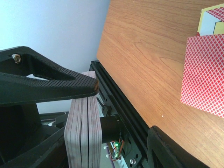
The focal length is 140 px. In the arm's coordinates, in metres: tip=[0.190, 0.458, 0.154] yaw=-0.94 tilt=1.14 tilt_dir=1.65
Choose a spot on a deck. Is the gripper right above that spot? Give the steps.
Deck: at (84, 129)
Spot straight below the gripper: (217, 115)
Gap right in the image ≈ 0.027 m (measured in the arm's xy plane; from this camera angle, the point appears left of the landing spot)
Gap up in the image ≈ 0.013 m (measured in the arm's xy plane; from this camera angle, the point appears below the landing spot)
Image right, in the arm's axes = (cos(yaw), sin(yaw)) = (cos(-0.94), sin(-0.94)) = (0.590, -0.808)
Image up, in the arm's axes = (-sin(yaw), cos(yaw)) = (0.808, 0.590)
Move = gap right · image right + gap up · image up = 0.027 · (0.590, -0.808) + 0.013 · (0.808, 0.590) = (0.026, -0.014) m
Goal = tip + move = (0.190, 0.458) + (0.026, -0.014) = (0.216, 0.444) m
Length of the move = √(0.026² + (-0.014)²) = 0.030 m
Lined up (within 0.02 m)? 0.030 ≥ 0.02, so no
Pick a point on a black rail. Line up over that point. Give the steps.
Black rail: at (119, 94)
Spot straight below the gripper: (217, 115)
Gap right in the image ≈ -0.230 m
Gap up in the image ≈ 0.019 m
Image right, in the arm's axes = (cos(yaw), sin(yaw)) = (cos(-0.94), sin(-0.94)) = (0.590, -0.808)
Image up, in the arm's axes = (-sin(yaw), cos(yaw)) = (0.808, 0.590)
Move = gap right · image right + gap up · image up = -0.230 · (0.590, -0.808) + 0.019 · (0.808, 0.590) = (-0.120, 0.197) m
Goal = tip + move = (0.190, 0.458) + (-0.120, 0.197) = (0.070, 0.655) m
Length of the move = √((-0.120)² + 0.197²) = 0.231 m
Lined up to begin with (within 0.02 m)? 0.231 ≥ 0.02, so no
